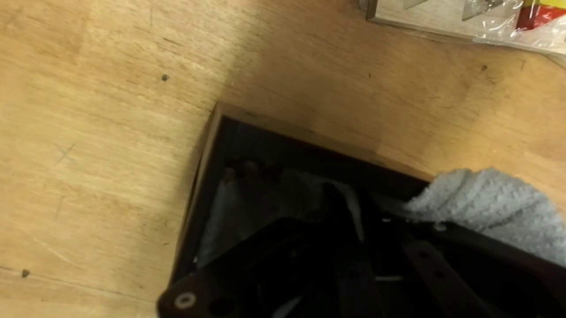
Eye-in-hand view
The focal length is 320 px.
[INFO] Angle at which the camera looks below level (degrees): 73
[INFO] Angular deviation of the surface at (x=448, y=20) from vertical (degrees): 89
